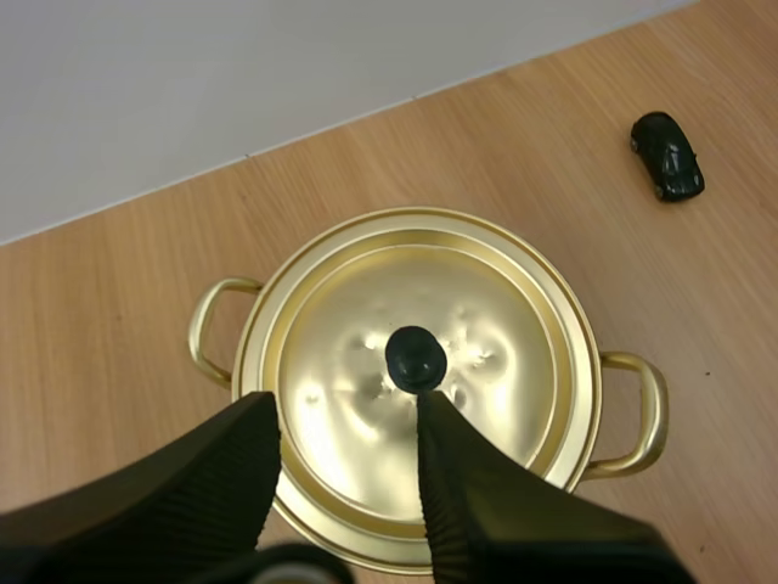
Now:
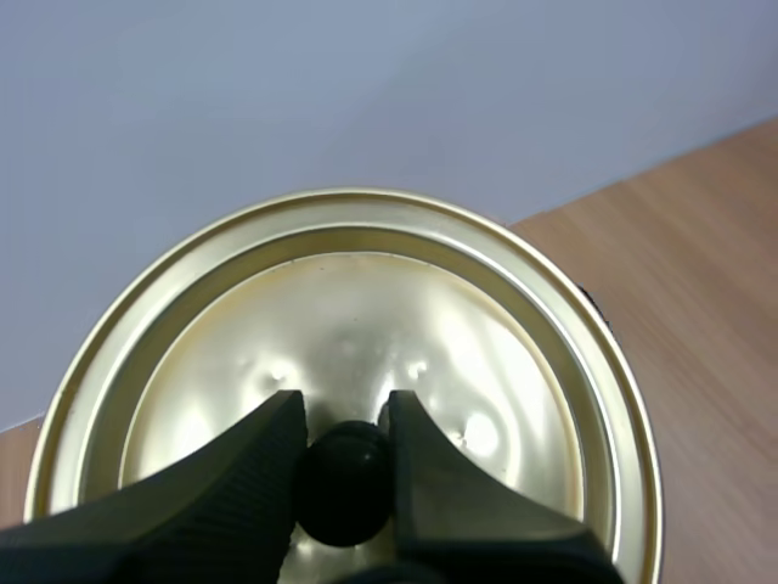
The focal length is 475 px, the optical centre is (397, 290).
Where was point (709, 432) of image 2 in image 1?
out of view
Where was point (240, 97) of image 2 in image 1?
out of view
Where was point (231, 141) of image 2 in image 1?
out of view
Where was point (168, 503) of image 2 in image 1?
on the gripper
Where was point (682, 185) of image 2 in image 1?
out of view
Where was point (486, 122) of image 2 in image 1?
out of view
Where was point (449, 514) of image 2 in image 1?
on the gripper
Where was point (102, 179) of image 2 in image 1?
out of view
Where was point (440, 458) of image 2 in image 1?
on the gripper
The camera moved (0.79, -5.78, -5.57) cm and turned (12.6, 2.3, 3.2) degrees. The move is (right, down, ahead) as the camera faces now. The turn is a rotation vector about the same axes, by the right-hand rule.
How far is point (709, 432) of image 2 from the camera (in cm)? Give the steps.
In image 1: out of view, so can't triangulate
Depth by eye ≈ 35.4 cm
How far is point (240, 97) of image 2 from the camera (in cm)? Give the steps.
In image 1: out of view, so can't triangulate
Depth by eye ≈ 25.7 cm
